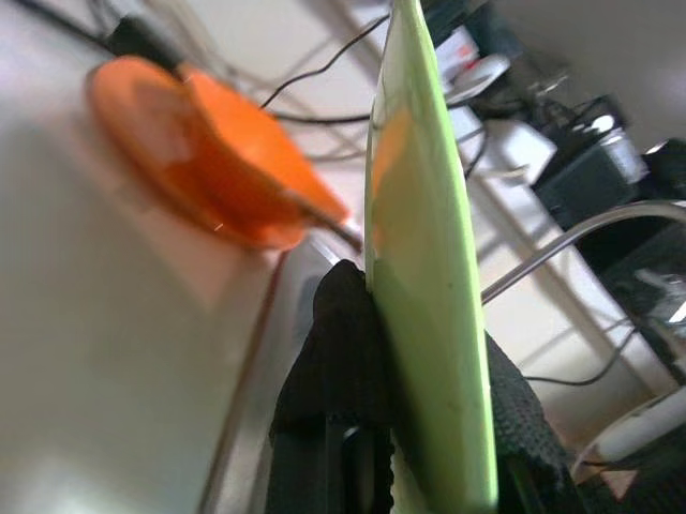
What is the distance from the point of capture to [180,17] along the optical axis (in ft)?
1.631

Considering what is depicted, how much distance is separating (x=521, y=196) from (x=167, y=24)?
489 millimetres

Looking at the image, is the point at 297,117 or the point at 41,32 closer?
the point at 41,32

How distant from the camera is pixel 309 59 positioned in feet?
1.723

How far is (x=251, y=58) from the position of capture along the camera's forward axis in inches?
20.64

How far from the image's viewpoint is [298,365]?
0.068 meters

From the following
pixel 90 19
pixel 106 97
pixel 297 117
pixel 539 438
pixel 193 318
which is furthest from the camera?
pixel 297 117

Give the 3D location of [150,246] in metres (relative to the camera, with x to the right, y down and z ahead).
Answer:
(-0.120, -0.011, 0.265)

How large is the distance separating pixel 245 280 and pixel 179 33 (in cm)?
35.6

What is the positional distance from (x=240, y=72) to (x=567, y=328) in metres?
0.603

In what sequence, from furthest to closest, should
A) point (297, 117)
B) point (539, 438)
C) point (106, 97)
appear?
point (297, 117)
point (106, 97)
point (539, 438)

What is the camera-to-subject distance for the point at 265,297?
0.339 metres

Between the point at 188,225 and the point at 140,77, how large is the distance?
17.5cm

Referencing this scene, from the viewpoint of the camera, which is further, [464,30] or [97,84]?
[464,30]

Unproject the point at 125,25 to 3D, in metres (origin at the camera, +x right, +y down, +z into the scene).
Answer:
(-0.229, -0.251, 0.444)

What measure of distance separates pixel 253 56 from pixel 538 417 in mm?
557

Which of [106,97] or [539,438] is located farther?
[106,97]

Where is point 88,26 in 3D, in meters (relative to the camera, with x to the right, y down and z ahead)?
(-0.244, -0.229, 0.405)

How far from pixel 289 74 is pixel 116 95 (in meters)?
0.249

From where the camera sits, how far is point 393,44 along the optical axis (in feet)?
0.224

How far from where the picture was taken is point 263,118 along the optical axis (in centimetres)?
46.0

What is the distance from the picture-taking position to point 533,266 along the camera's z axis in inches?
22.30

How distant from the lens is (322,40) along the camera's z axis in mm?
517
